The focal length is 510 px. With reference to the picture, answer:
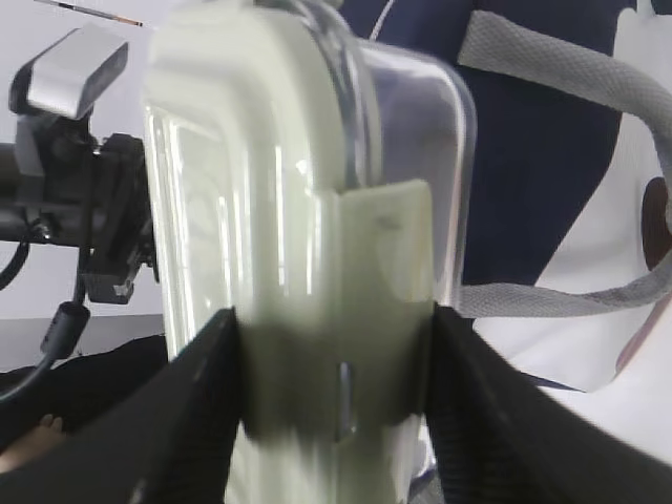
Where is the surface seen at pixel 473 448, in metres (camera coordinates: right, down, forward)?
(0.022, 0.035, 0.083)

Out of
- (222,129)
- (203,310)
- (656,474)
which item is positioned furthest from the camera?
(203,310)

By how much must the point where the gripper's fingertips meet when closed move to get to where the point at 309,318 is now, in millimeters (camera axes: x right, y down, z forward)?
(-4, -9, -25)

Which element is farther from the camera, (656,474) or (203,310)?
(203,310)

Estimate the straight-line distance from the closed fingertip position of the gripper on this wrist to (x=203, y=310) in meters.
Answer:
0.042

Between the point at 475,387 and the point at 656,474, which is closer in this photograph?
the point at 656,474

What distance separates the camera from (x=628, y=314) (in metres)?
0.341

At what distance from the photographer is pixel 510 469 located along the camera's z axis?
67 mm

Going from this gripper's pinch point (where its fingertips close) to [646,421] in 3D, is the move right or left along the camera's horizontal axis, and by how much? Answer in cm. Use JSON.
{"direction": "right", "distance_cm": 19.8}

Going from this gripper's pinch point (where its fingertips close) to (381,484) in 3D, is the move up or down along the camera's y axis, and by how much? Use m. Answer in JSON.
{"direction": "down", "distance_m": 0.027}

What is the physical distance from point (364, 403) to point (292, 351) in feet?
0.057

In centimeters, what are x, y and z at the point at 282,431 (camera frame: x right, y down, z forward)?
(-1.2, 4.2, 11.0)

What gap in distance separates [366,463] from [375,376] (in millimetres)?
20

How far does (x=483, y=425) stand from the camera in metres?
0.078

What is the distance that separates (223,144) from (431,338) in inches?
2.37

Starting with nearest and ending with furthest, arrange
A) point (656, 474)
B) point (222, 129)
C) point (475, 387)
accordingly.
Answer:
point (656, 474), point (475, 387), point (222, 129)

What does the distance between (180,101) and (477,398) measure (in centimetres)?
9.6

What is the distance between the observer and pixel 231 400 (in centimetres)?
10.0

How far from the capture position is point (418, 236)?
9.8cm

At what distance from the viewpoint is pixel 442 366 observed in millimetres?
100

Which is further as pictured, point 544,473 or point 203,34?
point 203,34

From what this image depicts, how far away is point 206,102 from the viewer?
11.4 centimetres

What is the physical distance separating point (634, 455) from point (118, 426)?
6.8 centimetres

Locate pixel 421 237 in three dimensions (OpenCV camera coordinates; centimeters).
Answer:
(1.6, 0.1, 9.9)

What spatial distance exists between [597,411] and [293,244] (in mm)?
346

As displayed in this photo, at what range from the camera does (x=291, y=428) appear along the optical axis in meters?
0.108

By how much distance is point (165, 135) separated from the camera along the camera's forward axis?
14.1cm
